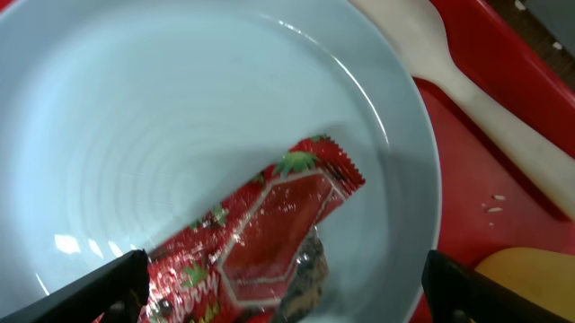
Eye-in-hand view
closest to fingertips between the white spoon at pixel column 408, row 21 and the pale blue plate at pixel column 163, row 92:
the pale blue plate
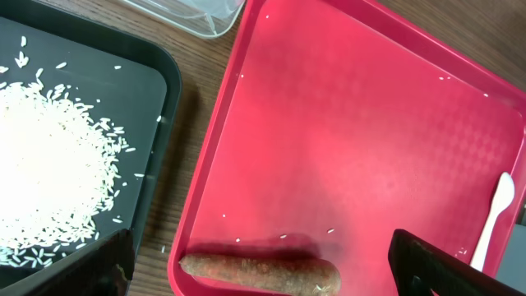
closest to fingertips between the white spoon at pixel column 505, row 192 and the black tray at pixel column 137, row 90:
the black tray
